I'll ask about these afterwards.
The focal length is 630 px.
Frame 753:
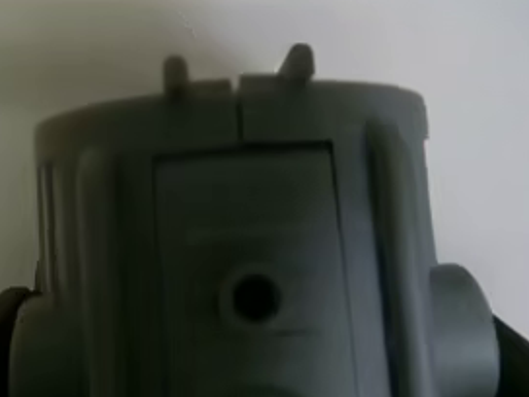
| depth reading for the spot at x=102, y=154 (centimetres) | 7 |
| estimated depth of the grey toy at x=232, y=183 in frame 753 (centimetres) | 7 |
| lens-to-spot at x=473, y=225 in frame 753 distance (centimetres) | 14 |
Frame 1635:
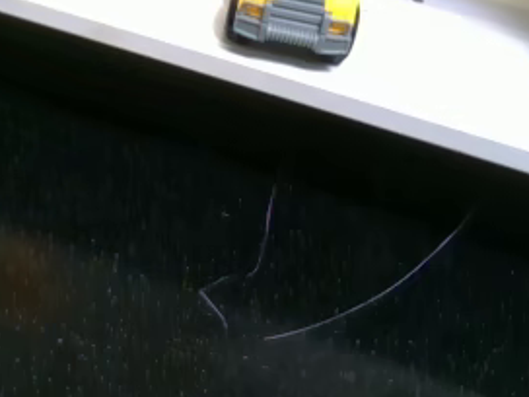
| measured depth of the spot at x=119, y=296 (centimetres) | 29 |
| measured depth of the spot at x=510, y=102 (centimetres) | 33 |
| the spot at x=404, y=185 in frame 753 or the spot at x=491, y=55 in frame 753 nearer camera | spot at x=404, y=185 in frame 753 |
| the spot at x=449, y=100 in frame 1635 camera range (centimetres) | 32 |
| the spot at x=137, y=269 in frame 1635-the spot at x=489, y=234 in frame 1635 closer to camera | spot at x=137, y=269 in frame 1635 |
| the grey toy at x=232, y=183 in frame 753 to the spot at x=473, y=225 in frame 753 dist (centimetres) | 9 |
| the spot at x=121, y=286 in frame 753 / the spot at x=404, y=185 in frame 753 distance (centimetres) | 3 |
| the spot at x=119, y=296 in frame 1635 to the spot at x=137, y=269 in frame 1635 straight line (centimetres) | 2 |
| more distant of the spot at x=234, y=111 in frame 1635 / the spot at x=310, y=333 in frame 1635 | spot at x=234, y=111 in frame 1635 |
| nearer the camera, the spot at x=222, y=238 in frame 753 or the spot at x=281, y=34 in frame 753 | spot at x=222, y=238 in frame 753 |
